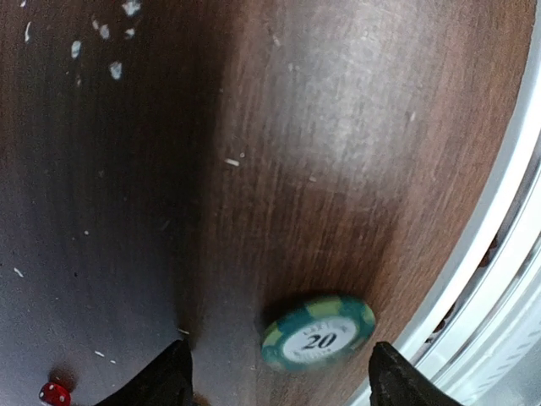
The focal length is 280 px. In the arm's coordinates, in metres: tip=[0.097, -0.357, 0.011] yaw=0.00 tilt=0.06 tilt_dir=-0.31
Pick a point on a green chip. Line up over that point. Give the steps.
Green chip: at (318, 334)
Going straight down, the gripper lands at: (280, 358)
Error right in the picture ≈ 0.012 m
Error up in the picture ≈ 0.015 m
Picture right, in the arm's axes = (cos(yaw), sin(yaw)) = (cos(0.00), sin(0.00)) = (1.000, 0.000)
Picture up, in the arm's axes = (-sin(yaw), cos(yaw)) = (0.000, 1.000)
Move = error right × picture right + error up × picture up = 0.012 × (1.000, 0.000) + 0.015 × (0.000, 1.000) = (0.012, 0.015) m
New position = tip + move = (0.097, -0.357) + (0.012, 0.015) = (0.109, -0.342) m
Distance to move = √(0.012² + 0.015²) = 0.019 m
Lined up before moving (within 0.02 m)? 0.019 < 0.02, so yes
